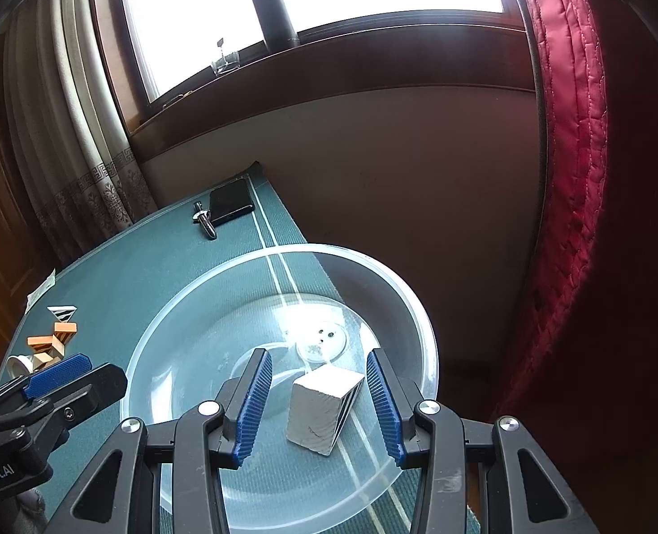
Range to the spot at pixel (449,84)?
Looks like 350 millimetres.
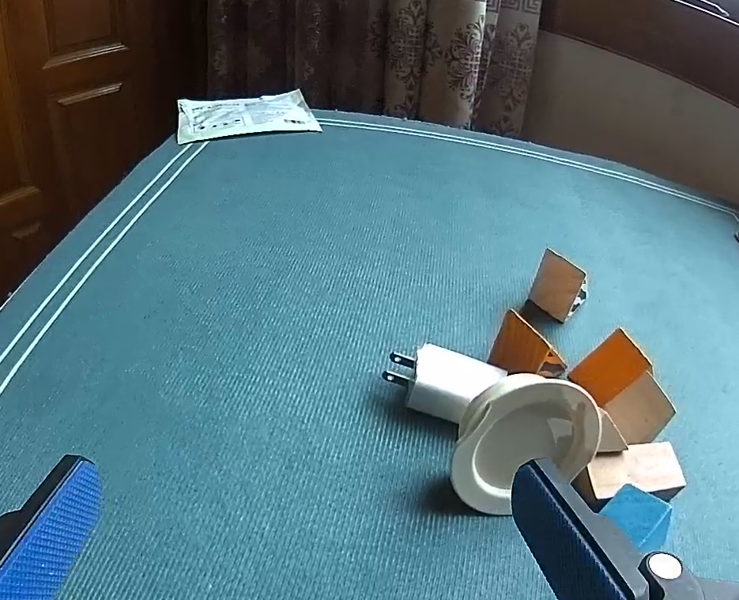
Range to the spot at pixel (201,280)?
Looks like 285 millimetres.
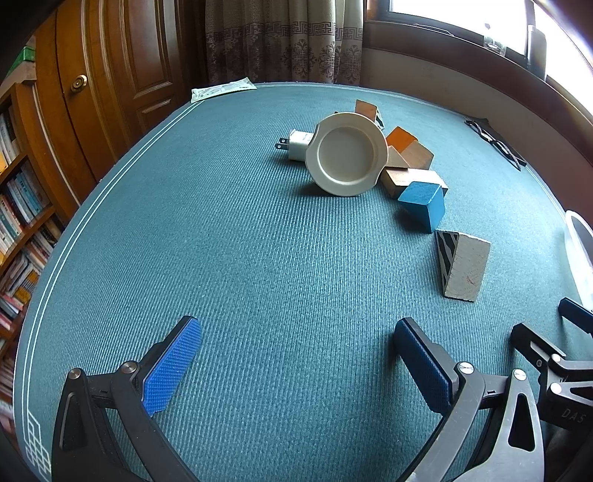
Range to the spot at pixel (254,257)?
Looks like 139 millimetres.
